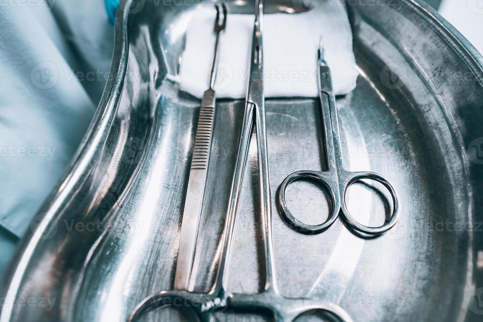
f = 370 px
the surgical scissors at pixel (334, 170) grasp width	4.9 centimetres
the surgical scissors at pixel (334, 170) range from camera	18.3 centimetres
